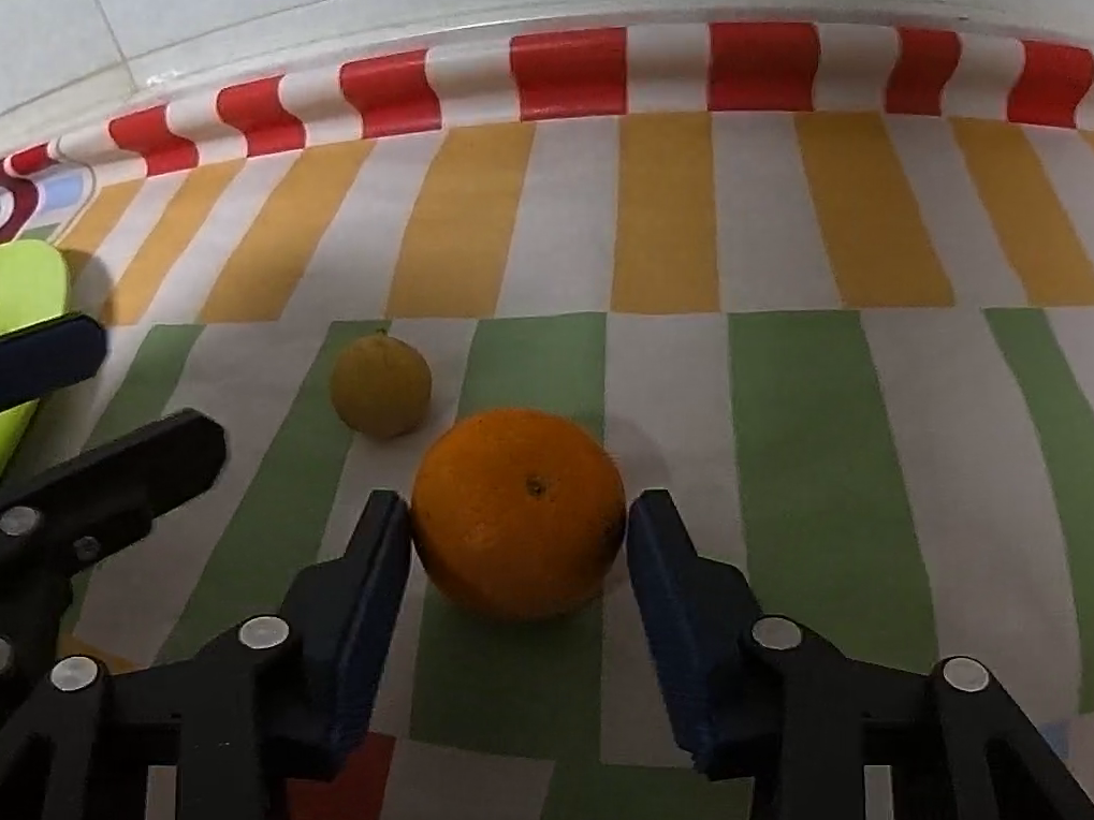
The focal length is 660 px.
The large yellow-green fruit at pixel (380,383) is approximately 1.0 inches in width.
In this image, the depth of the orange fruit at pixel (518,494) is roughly 4.4 inches.
